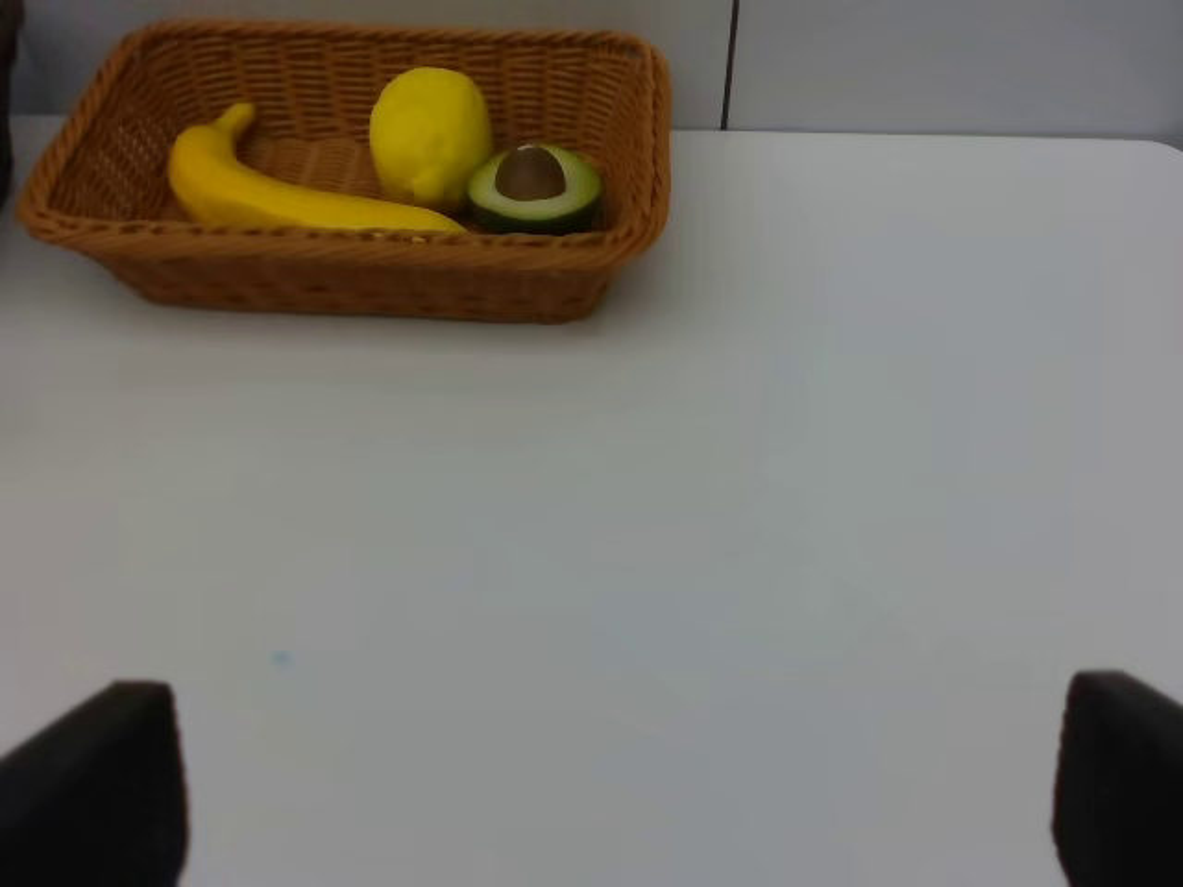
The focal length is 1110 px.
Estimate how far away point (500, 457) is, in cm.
49.0
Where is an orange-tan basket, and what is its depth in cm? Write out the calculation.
Location: (353, 278)
Edges: (37, 162), (671, 180)
Apparent size = sqrt((671 - 37)^2 + (180 - 162)^2) = 634 px
True size ≈ 29.8 cm
Depth = focal length * true size / apparent size = 1110 * 29.8 / 634 = 52.2 cm
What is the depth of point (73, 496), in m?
0.474
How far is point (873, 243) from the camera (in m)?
0.596
